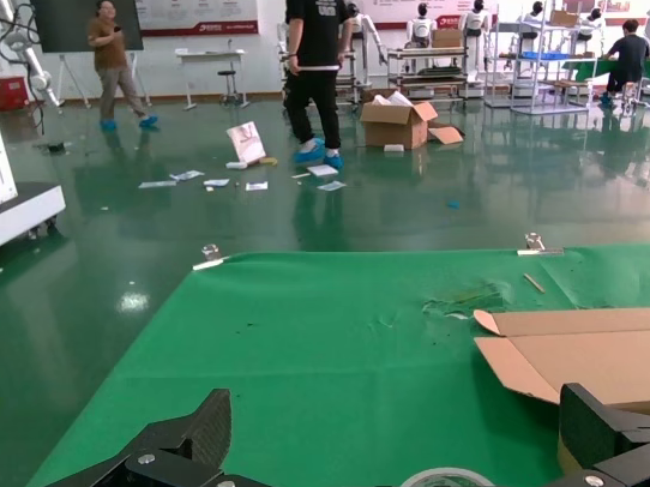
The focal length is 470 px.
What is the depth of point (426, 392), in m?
0.515
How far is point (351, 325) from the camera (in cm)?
63.4
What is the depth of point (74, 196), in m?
3.031
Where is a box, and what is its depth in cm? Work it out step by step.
Pixel: (389, 124)
Endpoints: (365, 126), (427, 125)
Size in the image = √((427 - 365)² + (126 - 125)²) = 62 px
Actual size ≈ 54.6 cm
Depth = focal length · actual size / size in the image = 470 · 54.6 / 62 = 413.9 cm
